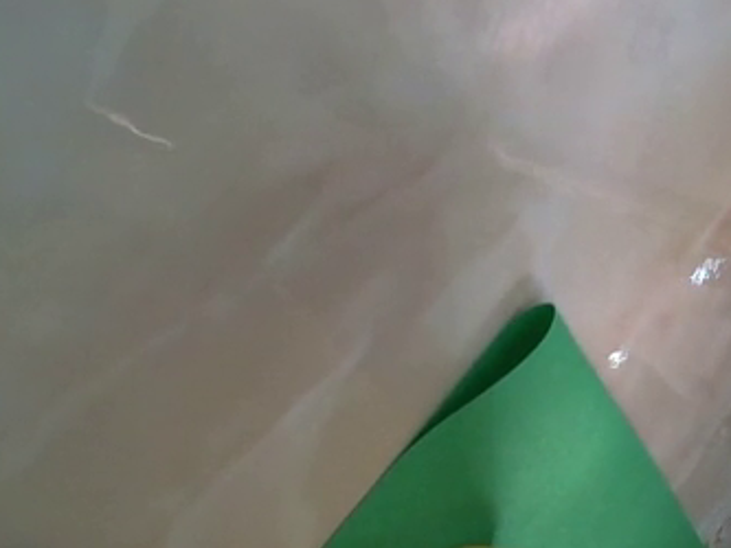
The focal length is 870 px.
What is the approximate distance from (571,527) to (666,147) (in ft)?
0.152

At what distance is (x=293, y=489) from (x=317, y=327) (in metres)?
0.014

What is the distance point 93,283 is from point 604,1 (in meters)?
0.045

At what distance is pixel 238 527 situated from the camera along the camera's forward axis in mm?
67

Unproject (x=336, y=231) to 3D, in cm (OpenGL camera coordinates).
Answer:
(-0.2, 0.3, -6.1)

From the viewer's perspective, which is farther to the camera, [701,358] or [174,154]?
[701,358]

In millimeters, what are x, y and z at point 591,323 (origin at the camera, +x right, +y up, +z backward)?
(23, -5, -87)

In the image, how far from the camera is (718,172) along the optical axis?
0.298ft

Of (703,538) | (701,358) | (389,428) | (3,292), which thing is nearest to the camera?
(3,292)

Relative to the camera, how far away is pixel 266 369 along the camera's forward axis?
0.204 ft

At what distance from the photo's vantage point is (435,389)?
7.5 cm

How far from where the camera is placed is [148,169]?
0.051m

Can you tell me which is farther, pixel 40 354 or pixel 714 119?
pixel 714 119

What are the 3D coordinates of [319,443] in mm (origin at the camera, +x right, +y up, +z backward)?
(-3, -13, -69)

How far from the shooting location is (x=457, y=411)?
0.078 meters

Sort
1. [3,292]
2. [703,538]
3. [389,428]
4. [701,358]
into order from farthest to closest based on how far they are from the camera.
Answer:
[703,538], [701,358], [389,428], [3,292]

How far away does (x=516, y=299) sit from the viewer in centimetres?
7.7

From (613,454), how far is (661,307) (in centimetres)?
1.8

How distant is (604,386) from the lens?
0.304 ft

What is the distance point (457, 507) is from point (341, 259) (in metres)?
0.034

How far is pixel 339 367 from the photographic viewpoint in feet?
0.219

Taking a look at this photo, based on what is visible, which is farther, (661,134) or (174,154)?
(661,134)

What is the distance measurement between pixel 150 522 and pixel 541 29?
4.6 centimetres
